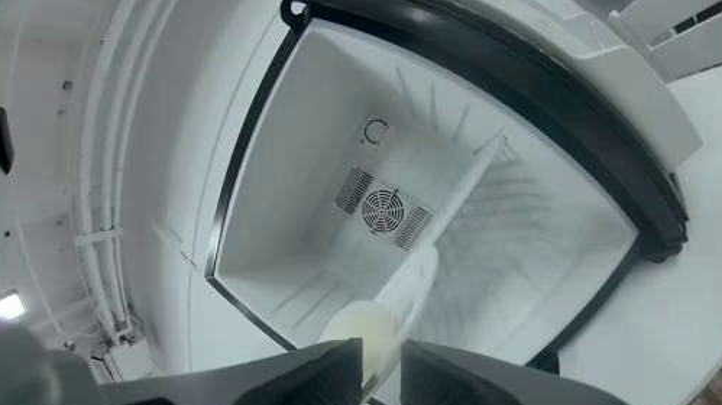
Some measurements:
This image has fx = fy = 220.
Question: Exceeds 3.6 centimetres in width: the round fan?
Answer: Yes

Question: distance camera the round fan
Round it. Don't use digits.
Answer: Forty-one centimetres

